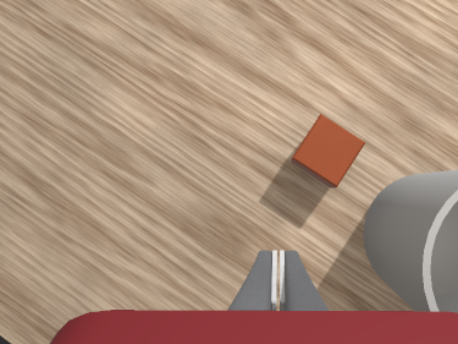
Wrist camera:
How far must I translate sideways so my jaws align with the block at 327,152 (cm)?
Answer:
2.9cm right
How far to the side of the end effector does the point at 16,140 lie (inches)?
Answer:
7.3in left
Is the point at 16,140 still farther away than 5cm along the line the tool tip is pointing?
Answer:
yes
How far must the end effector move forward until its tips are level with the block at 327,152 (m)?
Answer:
~0.065m
